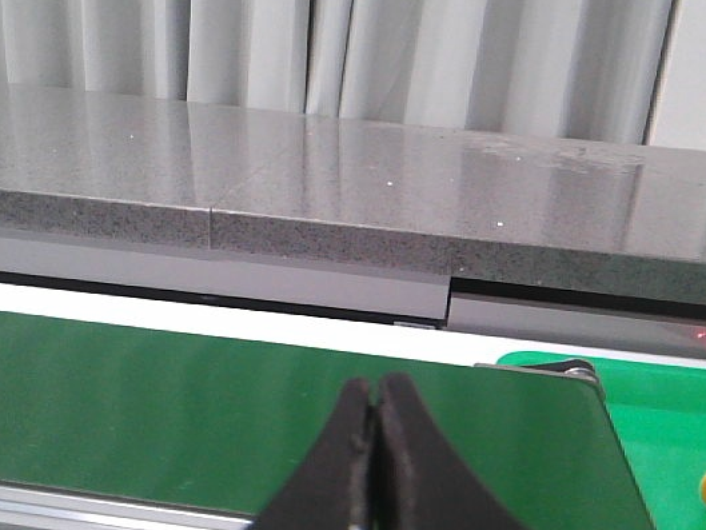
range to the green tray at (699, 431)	19.0 inches
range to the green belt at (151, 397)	14.4 inches
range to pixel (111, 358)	15.7 inches
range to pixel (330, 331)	23.0 inches
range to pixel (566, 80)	42.3 inches
